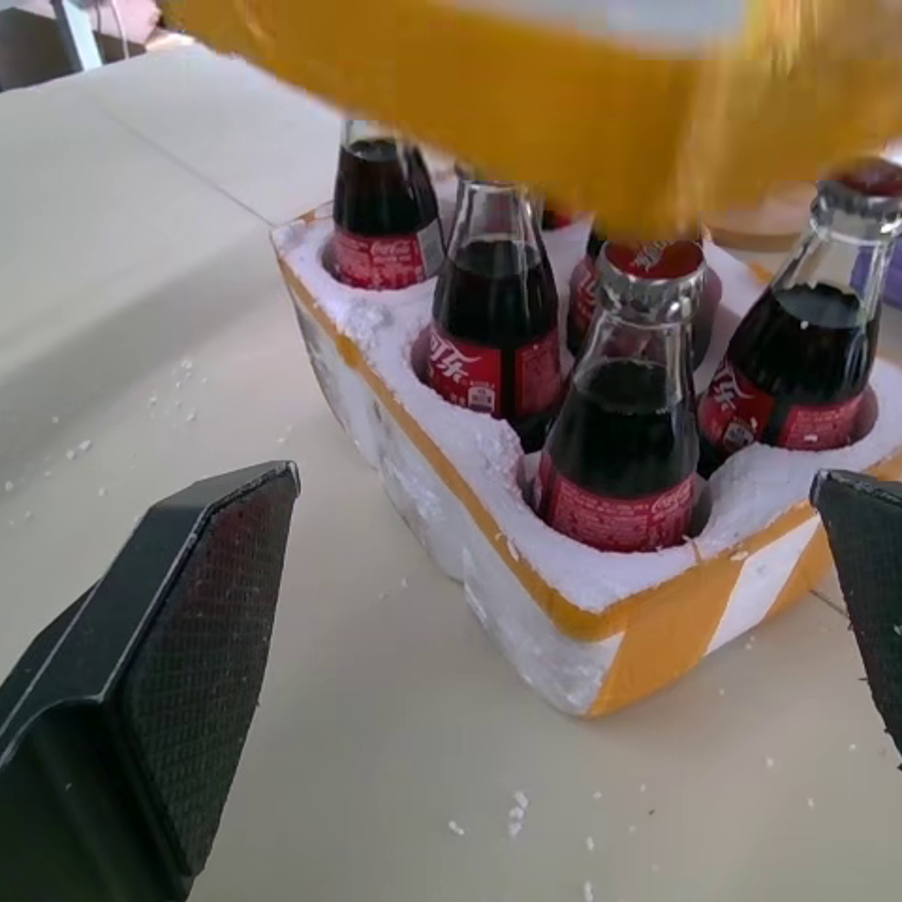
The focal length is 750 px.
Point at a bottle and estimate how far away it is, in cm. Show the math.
Pixel: (788, 384)
Endpoints: (754, 306), (875, 340)
Size in the image = sqrt((875 - 754)**2 + (340 - 306)**2) = 126 px
Physical size ~ 3.9 cm
Distance from the camera = focal length * physical size / size in the image = 750 * 3.9 / 126 = 23.2 cm
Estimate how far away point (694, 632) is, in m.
0.256
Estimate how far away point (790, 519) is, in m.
0.232
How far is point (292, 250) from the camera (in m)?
0.335
